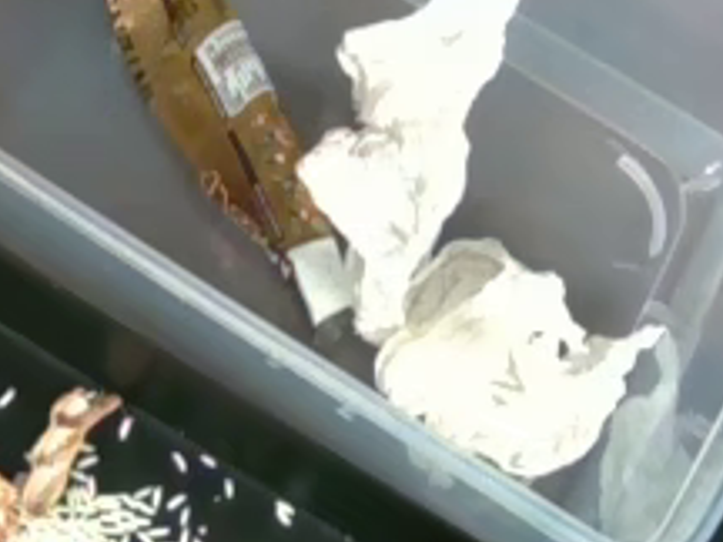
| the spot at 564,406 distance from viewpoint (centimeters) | 34.2 |
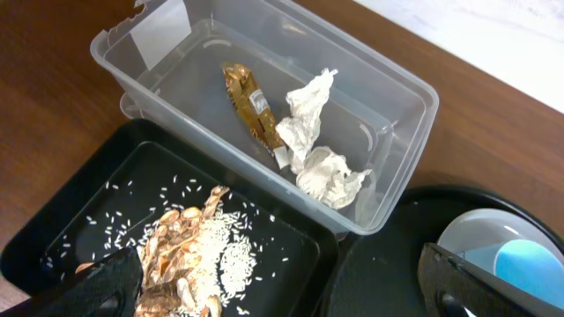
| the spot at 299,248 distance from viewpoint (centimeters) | 32.6 |
